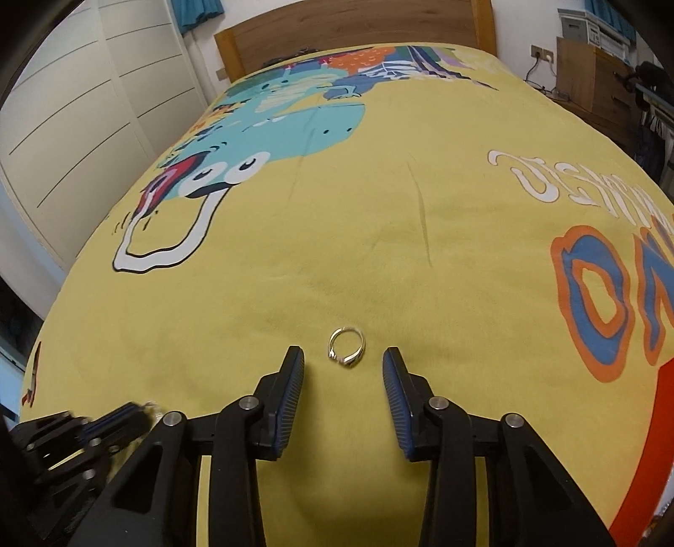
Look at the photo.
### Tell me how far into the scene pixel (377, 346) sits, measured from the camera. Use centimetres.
About 12.6cm

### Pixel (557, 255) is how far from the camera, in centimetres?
About 13.0cm

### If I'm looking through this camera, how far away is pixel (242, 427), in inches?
About 2.5in

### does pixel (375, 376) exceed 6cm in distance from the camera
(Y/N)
Y

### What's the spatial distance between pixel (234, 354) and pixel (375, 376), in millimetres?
About 83mm

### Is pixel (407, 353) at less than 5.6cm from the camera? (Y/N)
N

